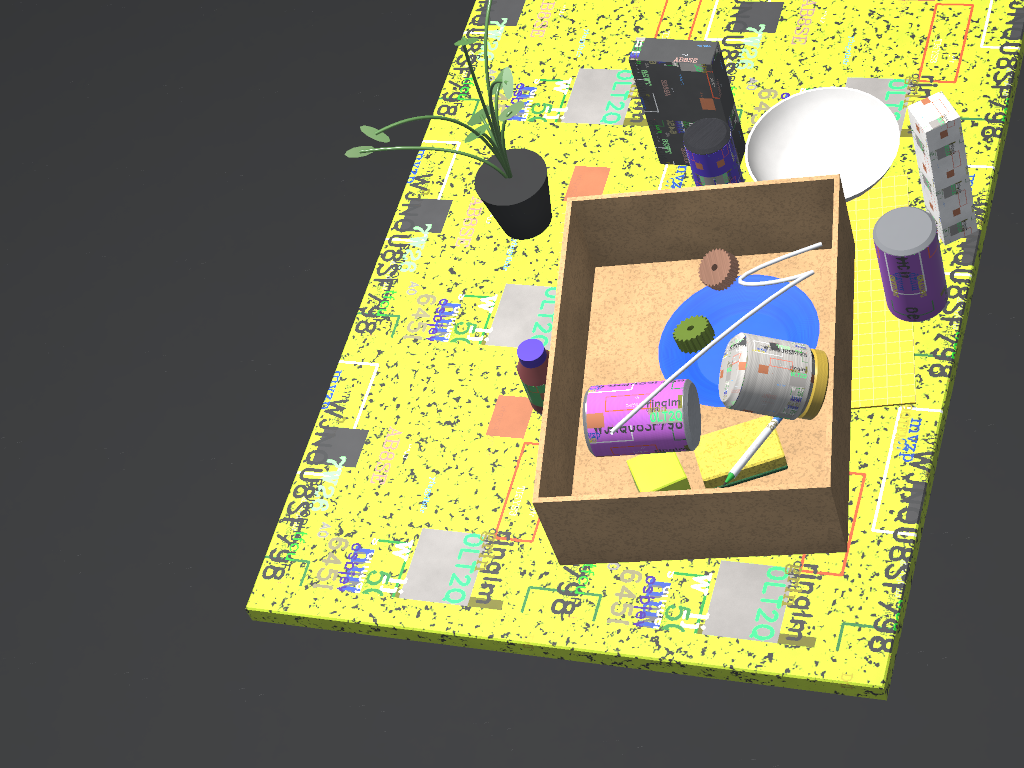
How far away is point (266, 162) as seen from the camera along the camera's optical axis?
13.914 ft

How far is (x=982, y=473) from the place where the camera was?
3494 millimetres

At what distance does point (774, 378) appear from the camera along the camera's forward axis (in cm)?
239.3

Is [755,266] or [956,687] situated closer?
[755,266]

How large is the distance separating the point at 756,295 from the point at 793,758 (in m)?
0.922

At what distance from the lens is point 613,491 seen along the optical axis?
8.342 ft

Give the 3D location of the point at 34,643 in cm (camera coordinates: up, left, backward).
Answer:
(-40.4, 74.3, -374.3)

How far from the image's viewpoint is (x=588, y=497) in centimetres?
240.2

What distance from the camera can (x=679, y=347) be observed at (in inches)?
102.10

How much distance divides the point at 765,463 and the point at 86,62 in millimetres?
2391

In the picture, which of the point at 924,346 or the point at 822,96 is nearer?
the point at 924,346

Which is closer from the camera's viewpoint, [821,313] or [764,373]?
[764,373]

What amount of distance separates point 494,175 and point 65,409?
1480 millimetres

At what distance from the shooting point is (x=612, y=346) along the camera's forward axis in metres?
2.658

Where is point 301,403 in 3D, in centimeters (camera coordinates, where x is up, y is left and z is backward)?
(-3.2, 34.1, -389.5)

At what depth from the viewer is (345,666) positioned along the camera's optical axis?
3.573m

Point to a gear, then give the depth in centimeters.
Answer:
(718,269), 261.1 centimeters

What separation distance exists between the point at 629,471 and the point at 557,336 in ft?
0.534
